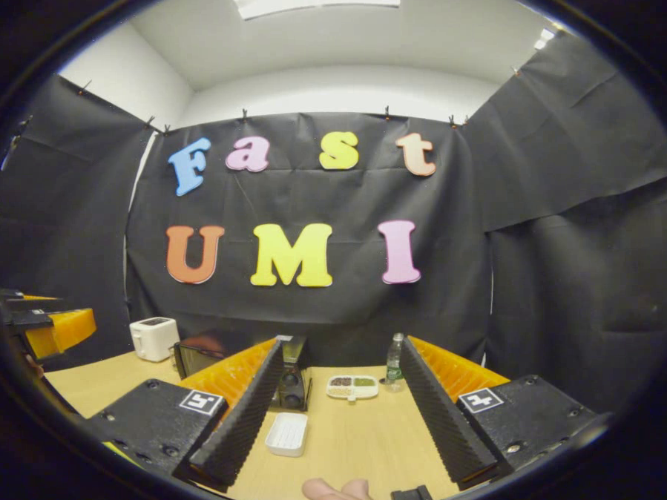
Q: How much is the distance from the oven located at (199,356) to the spot at (497,192)? I need it in inches.
A: Roughly 53.9 inches.
Q: depth of the oven located at (199,356)
I need it in inches.
A: Roughly 21.1 inches.
Q: How far away from the viewer does the spot at (497,192) sit? I need it in inches.
A: Roughly 35.8 inches.
Q: Can you tell how far the spot at (380,384) is from the camera? I need it in inches.
A: Roughly 26.1 inches.
